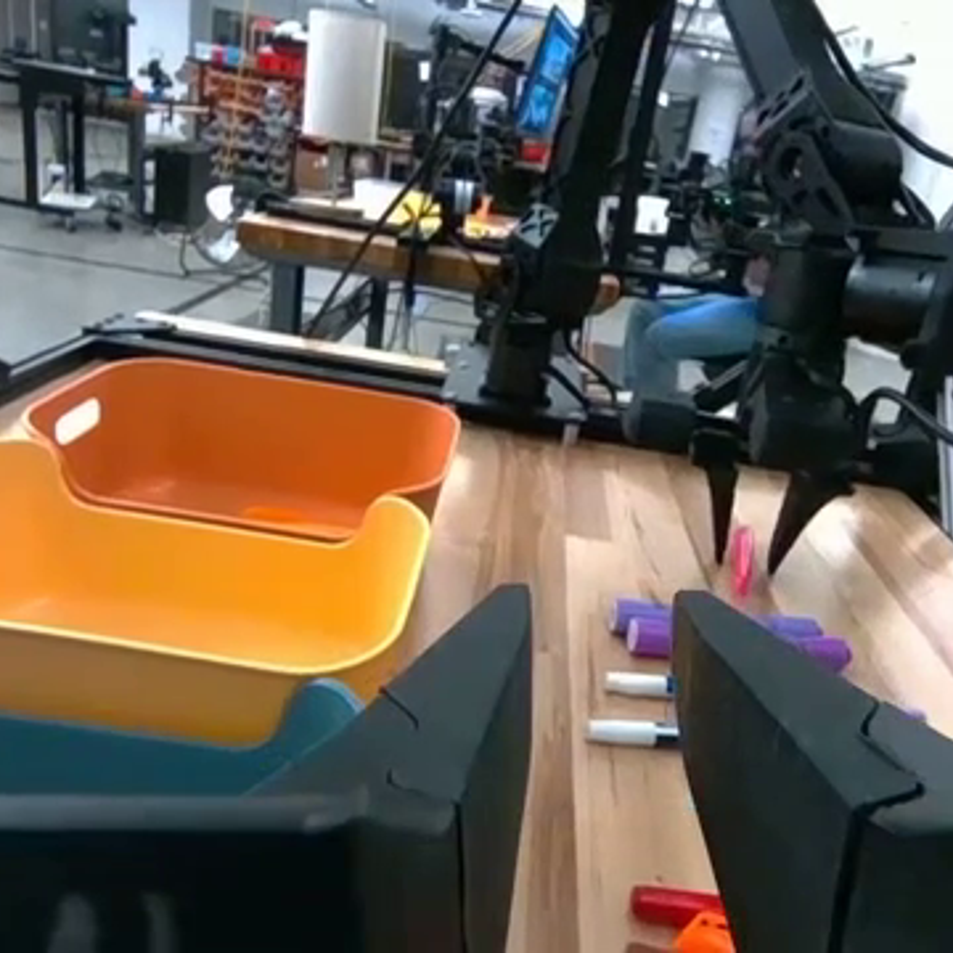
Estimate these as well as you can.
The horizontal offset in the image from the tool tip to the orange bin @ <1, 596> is 10.4 inches to the left.
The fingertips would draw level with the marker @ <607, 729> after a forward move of 9.4 inches.
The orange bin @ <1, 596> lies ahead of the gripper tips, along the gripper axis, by 10.1 inches.
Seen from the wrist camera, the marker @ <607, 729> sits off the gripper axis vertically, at 7.5 inches down.
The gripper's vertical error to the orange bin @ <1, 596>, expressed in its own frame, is 5.2 inches down.
